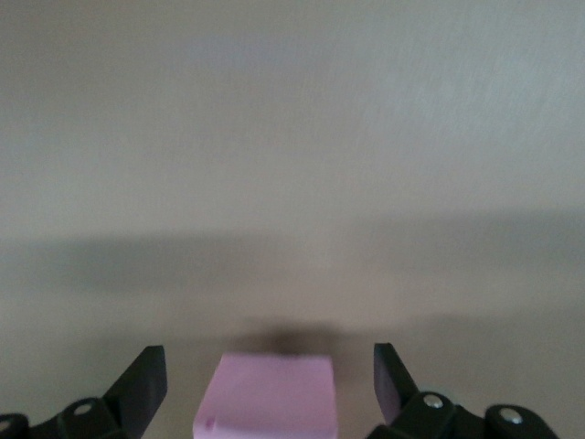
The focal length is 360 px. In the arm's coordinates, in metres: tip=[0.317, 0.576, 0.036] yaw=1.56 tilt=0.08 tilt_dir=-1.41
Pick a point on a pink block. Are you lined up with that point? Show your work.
Pink block: pixel (269, 393)
Where the gripper would land: (281, 313)
Offset right in the image ≈ -0.002 m
Offset up in the image ≈ -0.022 m
Image right, in the arm's axes = (cos(yaw), sin(yaw)) = (cos(1.56), sin(1.56)) = (0.011, 1.000)
Image up, in the arm's axes = (-sin(yaw), cos(yaw)) = (-1.000, 0.011)
Move = offset right * image right + offset up * image up = -0.002 * (0.011, 1.000) + (-0.022) * (-1.000, 0.011) = (0.022, -0.002) m
New position = tip + move = (0.317, 0.576) + (0.022, -0.002) = (0.339, 0.574) m
Distance to move = sqrt(0.022^2 + (-0.002)^2) = 0.022 m
Lined up (within 0.02 m)? 0.022 >= 0.02, so no
